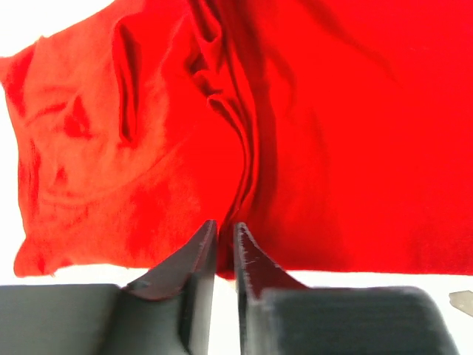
Question: How far is the red cloth near (x=311, y=121) laterally from where the fingertips are in cm? Roughly is fine.
Answer: right by 5

Question: how far forward must the claw go to be level with the red cloth near (x=311, y=121)
In cm, please. Roughly is fine. Just the number.
Answer: 5

